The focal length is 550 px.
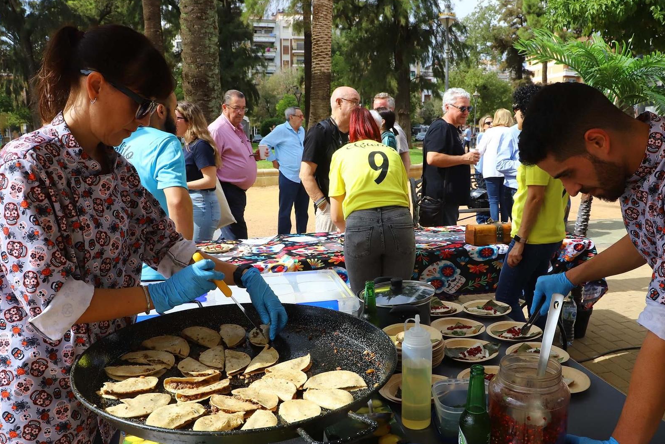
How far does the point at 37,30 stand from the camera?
931 inches

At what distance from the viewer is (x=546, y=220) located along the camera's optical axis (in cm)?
335

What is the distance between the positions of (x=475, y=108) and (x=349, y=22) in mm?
15168

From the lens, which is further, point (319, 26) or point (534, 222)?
point (319, 26)

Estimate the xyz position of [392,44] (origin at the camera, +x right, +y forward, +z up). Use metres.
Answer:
(2.20, 20.34, 6.47)

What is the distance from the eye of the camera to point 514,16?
3289 centimetres

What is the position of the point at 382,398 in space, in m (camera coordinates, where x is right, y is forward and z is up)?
(0.15, 1.63, -0.53)

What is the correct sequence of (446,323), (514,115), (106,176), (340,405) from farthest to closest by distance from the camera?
(514,115)
(446,323)
(106,176)
(340,405)

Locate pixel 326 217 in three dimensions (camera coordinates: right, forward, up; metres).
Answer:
(-0.05, 4.87, 0.04)

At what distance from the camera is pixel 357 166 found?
322 centimetres

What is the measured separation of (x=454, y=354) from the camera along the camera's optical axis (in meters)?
1.86

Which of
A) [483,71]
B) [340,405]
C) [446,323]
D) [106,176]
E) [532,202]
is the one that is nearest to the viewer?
[340,405]

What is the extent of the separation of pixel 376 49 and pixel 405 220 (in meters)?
18.3

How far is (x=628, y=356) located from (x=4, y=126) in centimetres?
3013

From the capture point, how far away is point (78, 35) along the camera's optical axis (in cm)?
146

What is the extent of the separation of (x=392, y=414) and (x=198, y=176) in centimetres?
348

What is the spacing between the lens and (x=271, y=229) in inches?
344

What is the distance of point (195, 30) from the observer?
7117mm

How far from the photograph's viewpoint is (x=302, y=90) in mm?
38568

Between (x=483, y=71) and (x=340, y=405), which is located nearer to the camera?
(x=340, y=405)

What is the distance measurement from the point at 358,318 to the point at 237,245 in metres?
2.68

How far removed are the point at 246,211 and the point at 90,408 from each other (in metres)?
9.61

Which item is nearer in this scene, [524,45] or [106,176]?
[106,176]
